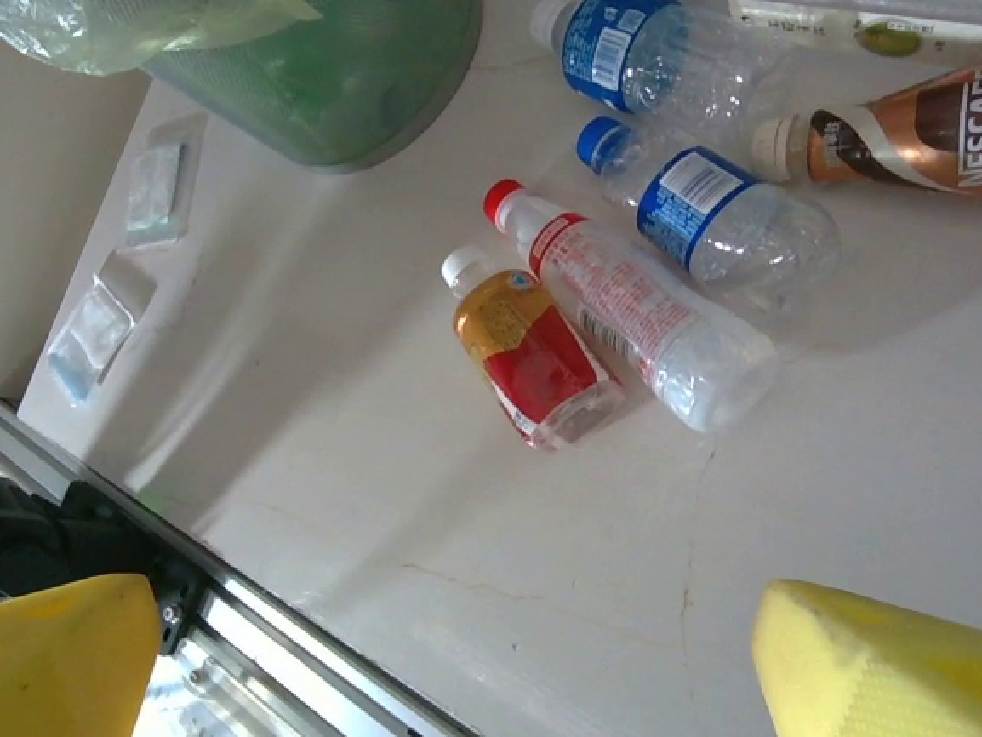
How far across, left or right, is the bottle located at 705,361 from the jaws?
right 115 mm

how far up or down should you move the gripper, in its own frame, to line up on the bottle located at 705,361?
down 61 mm

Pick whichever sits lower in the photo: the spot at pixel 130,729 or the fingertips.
the spot at pixel 130,729

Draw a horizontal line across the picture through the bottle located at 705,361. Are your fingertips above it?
no

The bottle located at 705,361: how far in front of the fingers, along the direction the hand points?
206 mm

